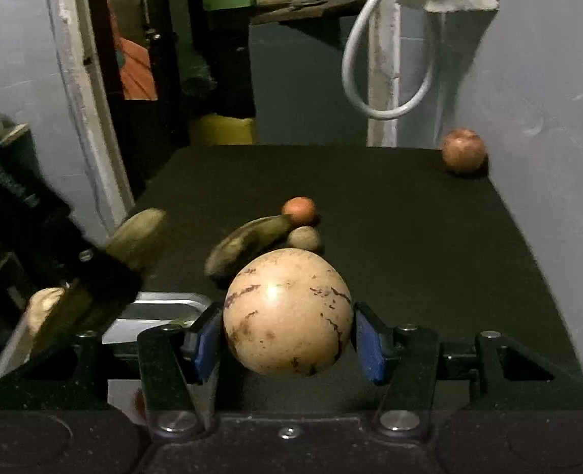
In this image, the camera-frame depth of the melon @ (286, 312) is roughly 12 cm.
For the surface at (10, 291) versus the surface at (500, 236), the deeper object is the surface at (10, 291).
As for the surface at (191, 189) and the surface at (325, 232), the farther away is the surface at (191, 189).
